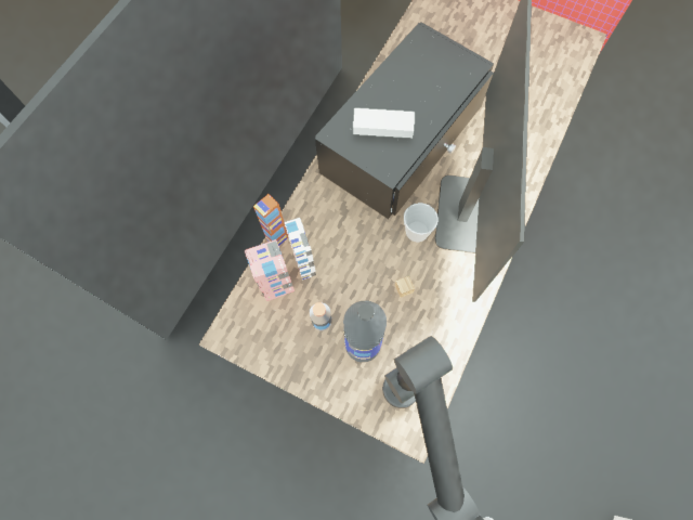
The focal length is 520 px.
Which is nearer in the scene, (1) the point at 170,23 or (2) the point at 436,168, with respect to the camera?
(1) the point at 170,23

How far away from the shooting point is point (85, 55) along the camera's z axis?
1043mm

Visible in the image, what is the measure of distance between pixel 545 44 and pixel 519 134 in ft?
2.80

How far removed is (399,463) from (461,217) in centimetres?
94.8

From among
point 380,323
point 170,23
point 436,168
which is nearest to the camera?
point 380,323

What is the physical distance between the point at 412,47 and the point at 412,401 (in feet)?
2.99

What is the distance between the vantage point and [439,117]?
129.6cm

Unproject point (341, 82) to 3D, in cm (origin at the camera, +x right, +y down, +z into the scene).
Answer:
(-2.0, -81.0, 237.8)

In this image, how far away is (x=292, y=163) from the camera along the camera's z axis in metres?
2.23

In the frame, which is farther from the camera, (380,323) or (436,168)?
(436,168)

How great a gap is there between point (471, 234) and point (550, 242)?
89.1 cm

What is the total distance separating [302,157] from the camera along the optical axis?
88.23 inches

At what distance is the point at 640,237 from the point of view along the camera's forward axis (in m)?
2.09

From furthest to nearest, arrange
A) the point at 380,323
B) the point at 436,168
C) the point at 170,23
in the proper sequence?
the point at 436,168 > the point at 170,23 > the point at 380,323

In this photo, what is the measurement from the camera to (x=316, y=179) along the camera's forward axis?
56.24 inches

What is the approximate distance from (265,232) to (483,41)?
3.013 ft

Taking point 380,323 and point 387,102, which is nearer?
point 380,323

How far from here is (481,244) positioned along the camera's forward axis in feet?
3.73

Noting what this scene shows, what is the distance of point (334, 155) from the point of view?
50.57 inches

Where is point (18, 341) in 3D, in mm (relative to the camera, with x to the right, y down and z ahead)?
(-1217, 305, 1975)

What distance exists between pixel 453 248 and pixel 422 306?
0.570ft

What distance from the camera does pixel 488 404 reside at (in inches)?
73.59

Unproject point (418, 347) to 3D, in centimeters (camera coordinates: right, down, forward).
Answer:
(11.9, 14.3, 84.9)
